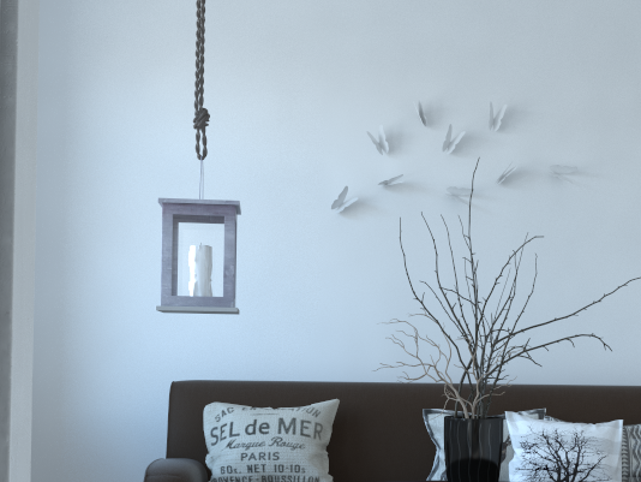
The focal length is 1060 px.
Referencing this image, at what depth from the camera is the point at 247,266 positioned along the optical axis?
176 inches

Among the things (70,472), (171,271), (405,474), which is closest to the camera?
(171,271)

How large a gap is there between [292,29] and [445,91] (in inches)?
27.1

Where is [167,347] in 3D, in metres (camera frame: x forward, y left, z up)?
(4.42, 0.63, -0.44)

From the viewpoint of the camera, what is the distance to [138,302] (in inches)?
175

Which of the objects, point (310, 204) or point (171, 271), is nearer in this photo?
point (171, 271)

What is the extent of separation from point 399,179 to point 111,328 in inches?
52.6

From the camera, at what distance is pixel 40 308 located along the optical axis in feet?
14.6

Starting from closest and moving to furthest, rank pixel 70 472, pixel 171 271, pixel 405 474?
pixel 171 271 < pixel 405 474 < pixel 70 472

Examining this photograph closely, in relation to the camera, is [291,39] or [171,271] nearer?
[171,271]

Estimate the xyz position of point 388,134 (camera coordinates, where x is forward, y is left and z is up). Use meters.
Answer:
(4.51, -0.29, 0.44)

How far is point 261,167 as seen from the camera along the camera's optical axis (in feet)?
14.8

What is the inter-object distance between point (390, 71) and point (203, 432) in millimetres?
1680

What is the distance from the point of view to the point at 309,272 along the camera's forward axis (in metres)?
4.45

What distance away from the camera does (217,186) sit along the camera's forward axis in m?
4.49

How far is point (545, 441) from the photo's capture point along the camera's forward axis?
12.5 ft

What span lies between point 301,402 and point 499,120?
1.43 m

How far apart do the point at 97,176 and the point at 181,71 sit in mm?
551

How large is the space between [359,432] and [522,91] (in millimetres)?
1598

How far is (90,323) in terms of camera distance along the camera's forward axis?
444cm

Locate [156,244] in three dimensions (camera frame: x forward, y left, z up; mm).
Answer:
(4466, 668, -19)

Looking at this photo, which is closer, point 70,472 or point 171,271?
point 171,271

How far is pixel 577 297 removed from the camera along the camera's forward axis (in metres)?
4.44
